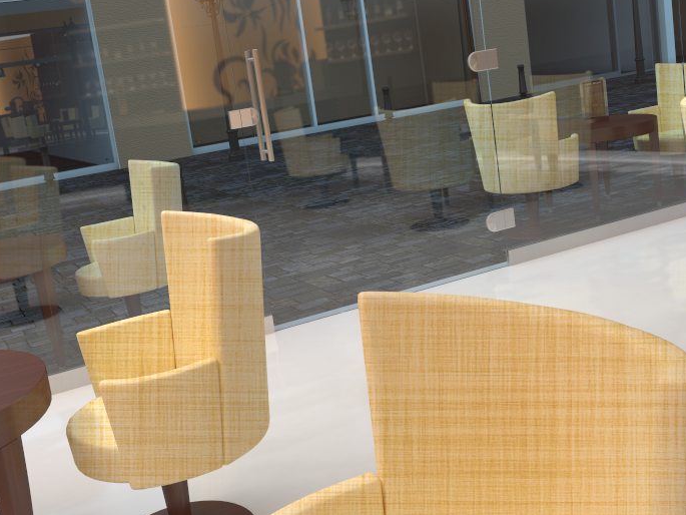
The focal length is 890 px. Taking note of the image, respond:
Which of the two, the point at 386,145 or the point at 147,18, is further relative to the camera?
the point at 386,145

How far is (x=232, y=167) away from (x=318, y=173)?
20.3 inches

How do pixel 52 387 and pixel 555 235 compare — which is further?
pixel 555 235

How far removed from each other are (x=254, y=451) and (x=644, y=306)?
2210mm

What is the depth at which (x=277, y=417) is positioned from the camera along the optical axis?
3.79 m

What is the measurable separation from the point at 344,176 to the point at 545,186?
146cm

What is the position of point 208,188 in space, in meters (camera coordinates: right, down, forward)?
(-0.71, -0.36, 4.69)

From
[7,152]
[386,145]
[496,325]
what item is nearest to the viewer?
[496,325]

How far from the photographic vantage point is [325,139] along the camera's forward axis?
4963 mm

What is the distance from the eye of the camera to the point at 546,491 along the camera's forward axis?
1.57 meters

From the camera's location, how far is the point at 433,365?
1.65 metres

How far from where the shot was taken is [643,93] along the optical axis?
6.01 metres

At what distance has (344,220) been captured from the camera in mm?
5090

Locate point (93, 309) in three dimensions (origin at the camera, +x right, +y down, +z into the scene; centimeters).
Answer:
(-127, 26, 449)

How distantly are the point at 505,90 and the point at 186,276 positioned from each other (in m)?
3.09

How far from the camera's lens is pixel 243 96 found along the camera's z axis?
4.70m

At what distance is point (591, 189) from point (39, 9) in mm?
3628

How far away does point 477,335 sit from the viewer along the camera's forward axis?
1610mm

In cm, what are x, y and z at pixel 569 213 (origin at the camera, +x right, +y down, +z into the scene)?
(148, -29, 585)

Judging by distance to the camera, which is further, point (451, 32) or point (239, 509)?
point (451, 32)

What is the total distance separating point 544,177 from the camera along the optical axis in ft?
18.8

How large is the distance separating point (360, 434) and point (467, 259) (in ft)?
7.32

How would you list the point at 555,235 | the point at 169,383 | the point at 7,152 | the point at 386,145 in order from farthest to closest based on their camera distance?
1. the point at 555,235
2. the point at 386,145
3. the point at 7,152
4. the point at 169,383
